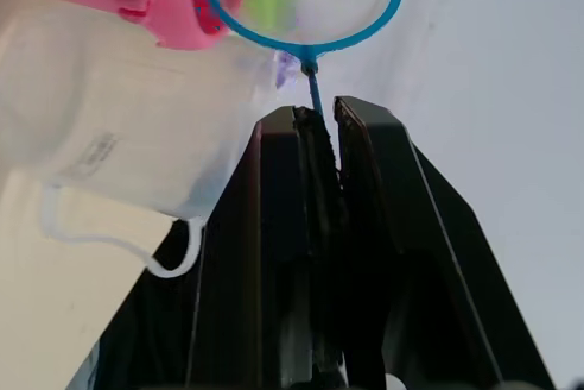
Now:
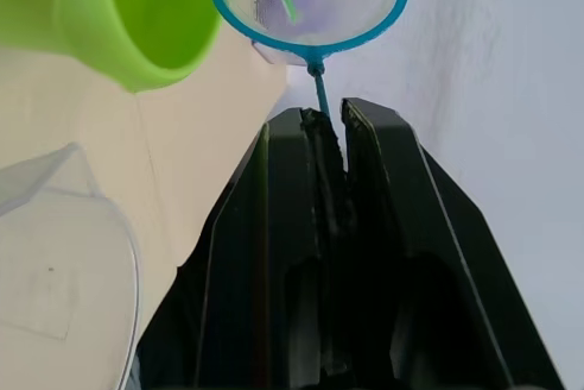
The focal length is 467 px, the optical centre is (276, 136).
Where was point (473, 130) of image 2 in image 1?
hidden
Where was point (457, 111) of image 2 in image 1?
hidden
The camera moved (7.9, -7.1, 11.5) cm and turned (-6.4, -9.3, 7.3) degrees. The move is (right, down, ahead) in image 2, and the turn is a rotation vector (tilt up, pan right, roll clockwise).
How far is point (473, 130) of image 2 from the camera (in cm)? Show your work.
Same point in image 1: hidden, so can't triangulate
Estimated depth ≈ 74.1 cm
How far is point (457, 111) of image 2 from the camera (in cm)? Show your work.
Same point in image 1: hidden, so can't triangulate
Estimated depth ≈ 73.4 cm
